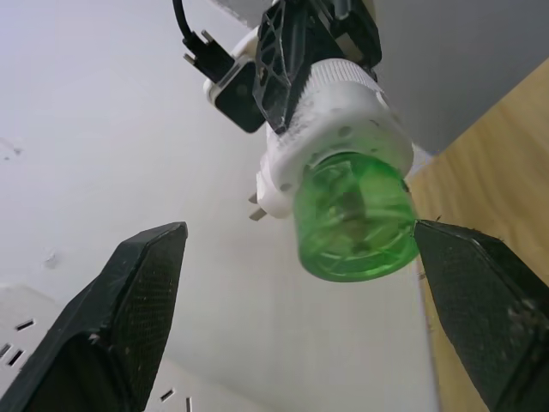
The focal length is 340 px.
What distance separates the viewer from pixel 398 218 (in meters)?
0.114

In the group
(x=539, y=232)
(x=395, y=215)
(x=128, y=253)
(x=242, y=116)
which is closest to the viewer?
(x=128, y=253)

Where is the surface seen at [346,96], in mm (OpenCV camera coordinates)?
(27, -37, 117)

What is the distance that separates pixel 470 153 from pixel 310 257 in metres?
0.473

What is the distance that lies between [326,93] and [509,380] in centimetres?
9.5

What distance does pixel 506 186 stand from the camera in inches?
15.58

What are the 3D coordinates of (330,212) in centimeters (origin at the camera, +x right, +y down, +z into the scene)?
(2.0, 0.3, 11.4)

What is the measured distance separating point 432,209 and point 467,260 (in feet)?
1.570

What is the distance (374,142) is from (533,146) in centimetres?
38.5

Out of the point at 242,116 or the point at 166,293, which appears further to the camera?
the point at 242,116

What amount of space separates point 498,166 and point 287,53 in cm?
41.0

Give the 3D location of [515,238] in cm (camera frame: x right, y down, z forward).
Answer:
(25.7, 3.6, 34.9)

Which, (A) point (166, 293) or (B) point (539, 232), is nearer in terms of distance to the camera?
(A) point (166, 293)

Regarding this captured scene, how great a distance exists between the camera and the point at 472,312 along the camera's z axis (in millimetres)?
72

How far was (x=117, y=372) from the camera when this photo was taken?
6.2 centimetres

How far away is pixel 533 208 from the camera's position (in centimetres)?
34.8

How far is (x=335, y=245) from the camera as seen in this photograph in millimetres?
118

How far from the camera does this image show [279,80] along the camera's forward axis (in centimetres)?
12.7

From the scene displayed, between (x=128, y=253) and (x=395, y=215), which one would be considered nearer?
(x=128, y=253)

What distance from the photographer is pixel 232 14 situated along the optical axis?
0.558 m

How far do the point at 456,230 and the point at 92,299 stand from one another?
84mm

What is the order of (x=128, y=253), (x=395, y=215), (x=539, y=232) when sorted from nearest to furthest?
(x=128, y=253) → (x=395, y=215) → (x=539, y=232)

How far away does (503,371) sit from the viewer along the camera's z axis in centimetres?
6.4
